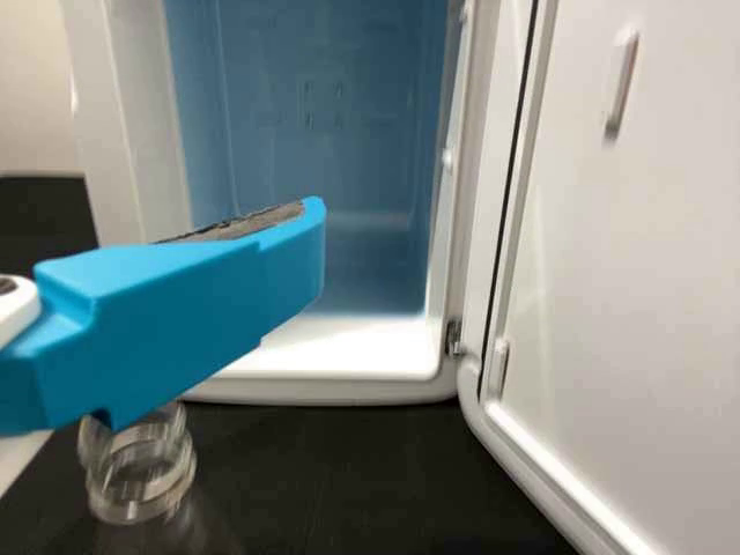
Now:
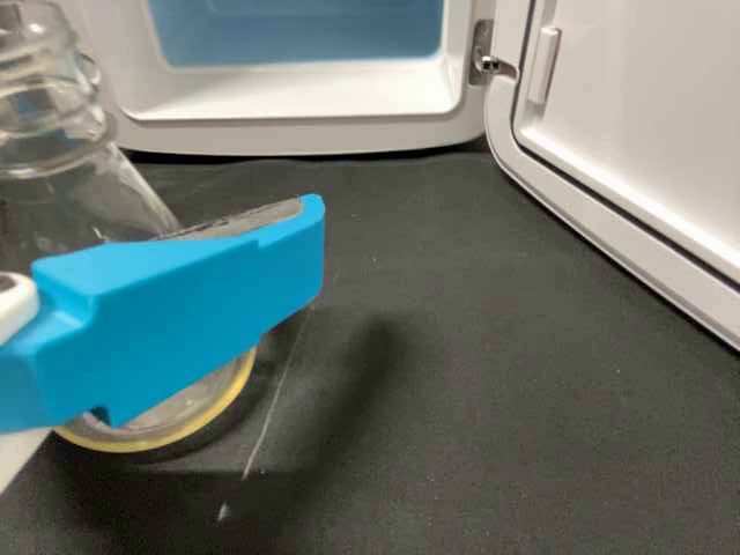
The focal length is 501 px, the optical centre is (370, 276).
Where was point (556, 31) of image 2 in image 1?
[506, 343]
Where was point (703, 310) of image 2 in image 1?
out of view
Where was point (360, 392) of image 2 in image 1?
out of view
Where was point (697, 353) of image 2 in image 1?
out of view
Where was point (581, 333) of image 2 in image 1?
out of view
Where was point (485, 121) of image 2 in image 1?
[458, 387]
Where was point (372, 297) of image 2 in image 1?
out of view
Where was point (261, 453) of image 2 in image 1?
out of view
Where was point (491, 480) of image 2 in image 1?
out of view
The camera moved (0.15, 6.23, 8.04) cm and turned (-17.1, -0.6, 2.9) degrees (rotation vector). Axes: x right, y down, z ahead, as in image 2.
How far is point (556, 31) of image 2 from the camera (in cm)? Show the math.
Same point in image 1: (506, 343)
Lens distortion: small
Without the rotation = (506, 343) rotated by (17.1, 0.6, -2.9) degrees = (512, 185)
Shift in y = 185 − 31 = 154 px
Pixels from centre = 185 − 276 = -91 px
Depth = (focal length × move down − pixels from centre × move ahead) ÷ shift = (501 × 6.23 − (-91) × 8.04) ÷ 154 = (3121.23 − (-731.64)) ÷ 154 = 3852.87 ÷ 154 = 25.0 cm
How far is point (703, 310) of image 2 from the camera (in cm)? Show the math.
Same point in image 1: out of view, so can't triangulate
Estimated depth ≈ 22.3 cm
